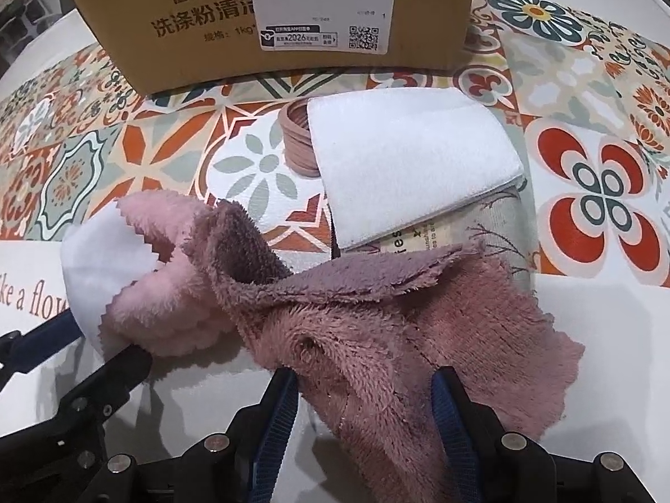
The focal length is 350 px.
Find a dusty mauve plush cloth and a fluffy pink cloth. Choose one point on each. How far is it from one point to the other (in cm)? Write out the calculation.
Dusty mauve plush cloth: pixel (365, 327), depth ≈ 10.2 cm
Fluffy pink cloth: pixel (169, 312), depth ≈ 10.3 cm
Offset in the image plane ≈ 6.6 cm
Depth offset = 10.3 - 10.2 = 0.1 cm
Total distance = sqrt(offset in the image plane^2 + depth offset^2) = sqrt(6.6^2 + 0.1^2) = 6.6 cm
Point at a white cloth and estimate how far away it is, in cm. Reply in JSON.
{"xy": [403, 156], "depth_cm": 13.0}
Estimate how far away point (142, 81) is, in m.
0.177
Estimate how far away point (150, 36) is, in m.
0.140
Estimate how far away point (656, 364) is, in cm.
12.4
